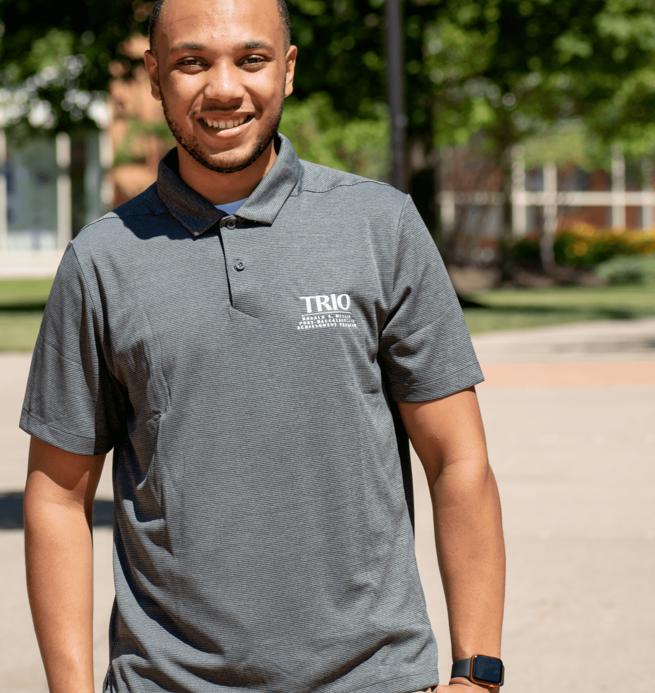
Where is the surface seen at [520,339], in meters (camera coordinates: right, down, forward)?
(3.01, -0.11, 22.53)

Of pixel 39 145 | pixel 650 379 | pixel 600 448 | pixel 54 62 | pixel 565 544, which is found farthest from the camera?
pixel 39 145

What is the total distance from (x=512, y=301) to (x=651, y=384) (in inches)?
770

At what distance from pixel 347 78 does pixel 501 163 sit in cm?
1837

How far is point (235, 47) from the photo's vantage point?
89.6 inches

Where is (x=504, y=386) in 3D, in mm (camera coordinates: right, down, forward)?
(1926, 440, 15723)

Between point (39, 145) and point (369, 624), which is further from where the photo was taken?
point (39, 145)

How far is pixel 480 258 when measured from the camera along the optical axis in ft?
178

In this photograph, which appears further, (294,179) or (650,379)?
(650,379)

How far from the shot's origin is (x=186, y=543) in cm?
217

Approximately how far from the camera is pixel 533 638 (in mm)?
5921

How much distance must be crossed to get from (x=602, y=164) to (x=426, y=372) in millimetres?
52617

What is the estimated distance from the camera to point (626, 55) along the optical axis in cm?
2775

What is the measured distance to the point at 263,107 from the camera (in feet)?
7.57

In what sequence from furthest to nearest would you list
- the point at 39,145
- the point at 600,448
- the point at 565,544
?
the point at 39,145, the point at 600,448, the point at 565,544

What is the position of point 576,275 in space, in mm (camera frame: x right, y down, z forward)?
(8621, -2478, 50043)

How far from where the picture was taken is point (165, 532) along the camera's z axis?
218 cm

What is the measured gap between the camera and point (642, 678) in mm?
5391

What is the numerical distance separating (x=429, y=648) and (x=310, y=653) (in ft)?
0.80

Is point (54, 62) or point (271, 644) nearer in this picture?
point (271, 644)

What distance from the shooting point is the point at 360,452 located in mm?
2206

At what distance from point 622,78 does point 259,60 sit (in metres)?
28.2

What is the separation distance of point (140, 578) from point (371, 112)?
2895 centimetres
